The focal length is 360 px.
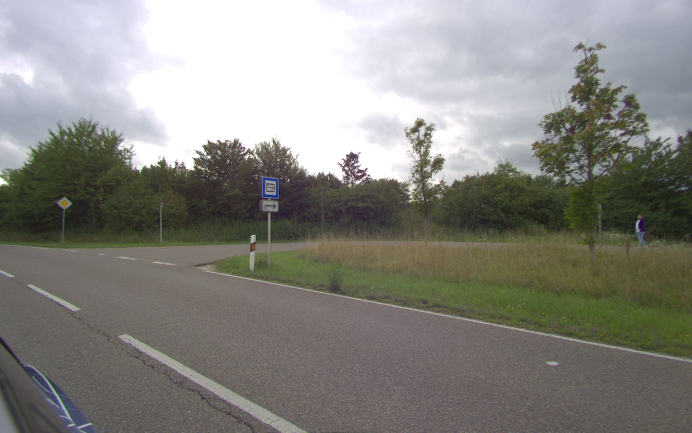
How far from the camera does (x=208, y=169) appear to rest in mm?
30126

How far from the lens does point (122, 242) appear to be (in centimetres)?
2532

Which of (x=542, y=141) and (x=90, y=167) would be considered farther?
(x=90, y=167)

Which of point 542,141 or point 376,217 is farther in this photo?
point 376,217

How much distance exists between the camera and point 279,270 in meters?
9.98

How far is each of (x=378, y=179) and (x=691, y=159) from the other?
23787 mm

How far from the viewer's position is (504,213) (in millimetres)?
26885

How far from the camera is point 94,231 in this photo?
28.9 m

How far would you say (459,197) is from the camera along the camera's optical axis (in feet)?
93.8

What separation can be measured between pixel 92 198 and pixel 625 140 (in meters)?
34.5

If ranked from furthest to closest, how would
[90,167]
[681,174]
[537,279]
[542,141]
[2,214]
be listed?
[2,214] > [90,167] > [681,174] > [542,141] > [537,279]

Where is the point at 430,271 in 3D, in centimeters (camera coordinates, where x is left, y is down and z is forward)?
(-238, 144, 954)

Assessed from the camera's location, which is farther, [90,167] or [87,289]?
[90,167]

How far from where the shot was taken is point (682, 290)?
6.67 m

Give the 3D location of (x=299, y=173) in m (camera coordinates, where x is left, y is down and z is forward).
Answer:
(3.35, -3.29, 29.10)

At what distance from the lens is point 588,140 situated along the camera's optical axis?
10331 mm

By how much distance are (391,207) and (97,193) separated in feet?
75.4

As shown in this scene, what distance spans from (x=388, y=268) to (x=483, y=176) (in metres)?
23.2

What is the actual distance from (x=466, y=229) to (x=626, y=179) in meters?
12.9

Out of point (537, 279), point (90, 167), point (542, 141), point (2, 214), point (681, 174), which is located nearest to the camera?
point (537, 279)

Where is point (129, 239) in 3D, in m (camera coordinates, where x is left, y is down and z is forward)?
(14.97, 1.68, 25.46)

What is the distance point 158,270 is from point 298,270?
14.1ft

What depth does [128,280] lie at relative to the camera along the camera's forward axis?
356 inches
